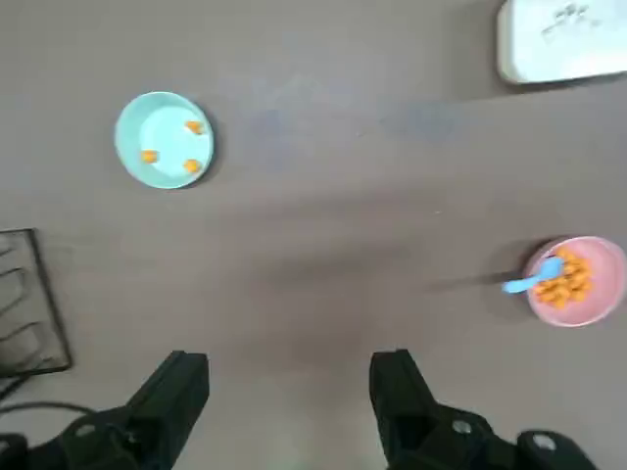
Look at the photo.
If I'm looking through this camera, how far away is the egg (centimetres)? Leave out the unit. Can't see any egg.
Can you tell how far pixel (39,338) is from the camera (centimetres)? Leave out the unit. 58.4
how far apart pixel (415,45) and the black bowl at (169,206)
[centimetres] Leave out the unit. No black bowl in view.
